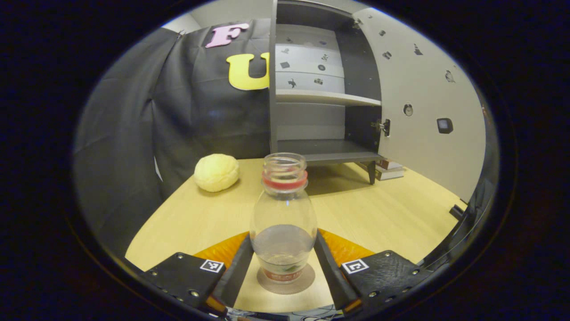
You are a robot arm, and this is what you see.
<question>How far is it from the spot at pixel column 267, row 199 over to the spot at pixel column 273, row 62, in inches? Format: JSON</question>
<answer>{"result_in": 13.9}</answer>
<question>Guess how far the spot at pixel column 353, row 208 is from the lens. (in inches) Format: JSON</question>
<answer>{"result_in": 13.8}</answer>
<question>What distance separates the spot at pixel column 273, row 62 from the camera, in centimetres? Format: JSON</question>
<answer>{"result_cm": 26.7}</answer>
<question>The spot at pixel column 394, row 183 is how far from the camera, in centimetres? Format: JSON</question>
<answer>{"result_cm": 46.1}</answer>
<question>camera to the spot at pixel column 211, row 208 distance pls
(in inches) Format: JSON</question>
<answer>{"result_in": 14.0}</answer>
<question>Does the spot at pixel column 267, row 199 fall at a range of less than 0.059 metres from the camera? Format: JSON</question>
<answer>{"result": false}</answer>
